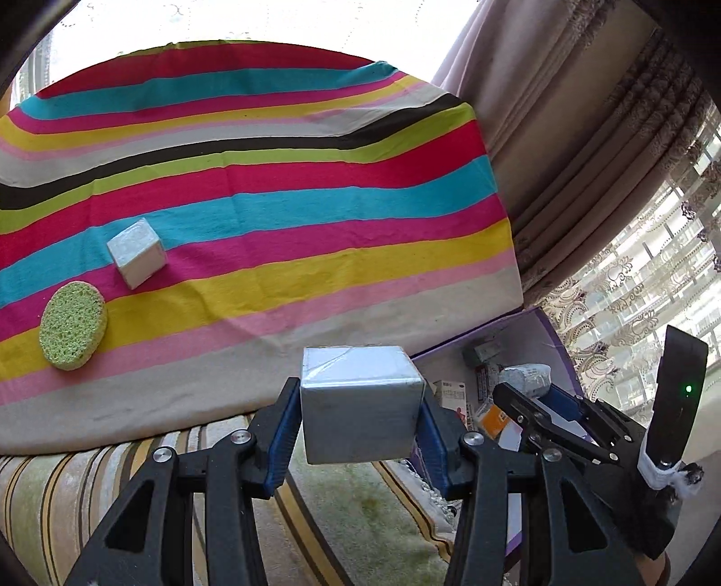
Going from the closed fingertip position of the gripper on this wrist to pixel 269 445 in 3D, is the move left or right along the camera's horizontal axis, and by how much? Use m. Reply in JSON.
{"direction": "left", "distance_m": 0.025}

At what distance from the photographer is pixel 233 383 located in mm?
182

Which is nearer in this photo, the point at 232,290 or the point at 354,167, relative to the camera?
the point at 232,290

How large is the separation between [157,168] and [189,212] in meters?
0.116

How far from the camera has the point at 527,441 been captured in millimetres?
111

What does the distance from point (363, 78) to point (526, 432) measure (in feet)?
2.181

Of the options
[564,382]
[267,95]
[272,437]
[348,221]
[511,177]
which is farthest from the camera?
[511,177]

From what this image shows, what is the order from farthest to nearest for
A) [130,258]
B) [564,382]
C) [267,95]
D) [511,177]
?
[511,177] → [267,95] → [564,382] → [130,258]

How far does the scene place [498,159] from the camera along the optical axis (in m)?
0.576

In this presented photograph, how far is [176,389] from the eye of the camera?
164 millimetres

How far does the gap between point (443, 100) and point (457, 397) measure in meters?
0.479

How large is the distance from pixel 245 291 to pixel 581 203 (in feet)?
3.152

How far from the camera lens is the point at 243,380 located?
0.186 metres

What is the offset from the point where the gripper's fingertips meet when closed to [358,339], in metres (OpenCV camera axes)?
(0.003, -0.011, 0.105)

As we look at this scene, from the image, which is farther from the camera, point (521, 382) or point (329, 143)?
point (329, 143)

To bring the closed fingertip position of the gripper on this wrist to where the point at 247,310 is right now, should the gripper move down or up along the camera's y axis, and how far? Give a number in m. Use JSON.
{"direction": "up", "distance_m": 0.036}

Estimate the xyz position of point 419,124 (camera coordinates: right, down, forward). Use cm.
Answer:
(10.6, -31.2, 37.8)

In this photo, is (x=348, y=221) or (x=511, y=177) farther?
(x=511, y=177)

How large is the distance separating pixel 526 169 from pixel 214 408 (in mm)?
965

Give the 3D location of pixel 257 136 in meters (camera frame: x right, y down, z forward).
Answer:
(-0.153, -0.270, 0.349)

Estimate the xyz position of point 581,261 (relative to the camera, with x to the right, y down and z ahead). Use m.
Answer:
(0.772, -0.171, 0.708)

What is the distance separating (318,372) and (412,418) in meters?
0.039

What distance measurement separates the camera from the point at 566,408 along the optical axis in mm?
159

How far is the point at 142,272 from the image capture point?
0.179 meters

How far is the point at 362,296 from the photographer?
25.9cm

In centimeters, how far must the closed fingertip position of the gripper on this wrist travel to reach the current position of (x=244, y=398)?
9.7

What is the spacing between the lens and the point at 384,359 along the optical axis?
10.5 centimetres
